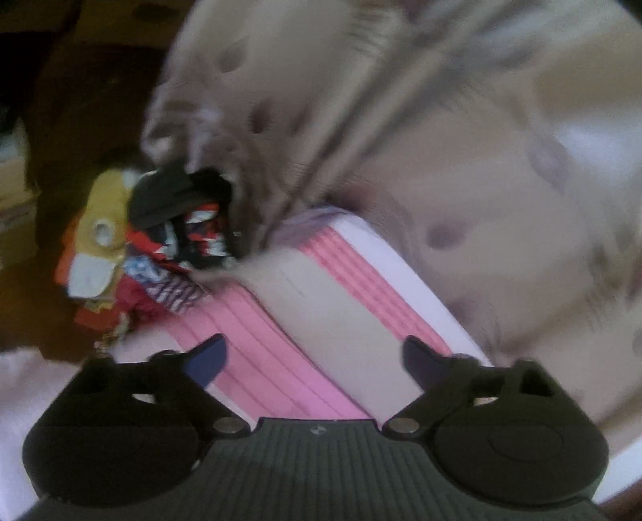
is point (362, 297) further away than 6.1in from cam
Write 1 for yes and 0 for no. 1
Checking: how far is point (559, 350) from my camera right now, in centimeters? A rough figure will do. 44cm
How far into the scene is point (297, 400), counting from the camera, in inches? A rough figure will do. 8in
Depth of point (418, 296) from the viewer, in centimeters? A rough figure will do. 46cm
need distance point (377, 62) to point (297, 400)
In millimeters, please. 427mm
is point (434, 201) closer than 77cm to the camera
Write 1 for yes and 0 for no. 1
